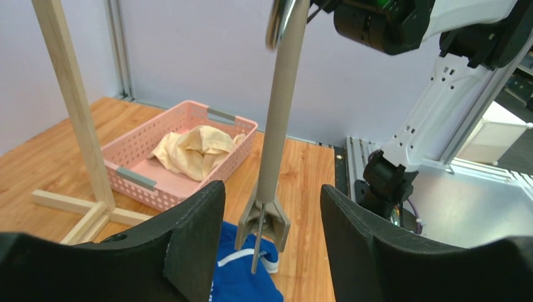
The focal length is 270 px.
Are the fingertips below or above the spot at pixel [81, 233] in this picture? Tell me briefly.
The fingertips appear above the spot at pixel [81, 233] in the picture.
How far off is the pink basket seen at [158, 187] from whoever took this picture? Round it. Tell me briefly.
44 centimeters or so.
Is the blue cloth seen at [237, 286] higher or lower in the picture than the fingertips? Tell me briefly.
In the picture, the blue cloth seen at [237, 286] appears lower than the fingertips.
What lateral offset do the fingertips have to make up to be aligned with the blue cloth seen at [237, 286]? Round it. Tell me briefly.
It's 5 centimeters to the left.
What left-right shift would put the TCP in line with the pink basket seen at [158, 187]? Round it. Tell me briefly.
19 centimeters to the left, approximately.
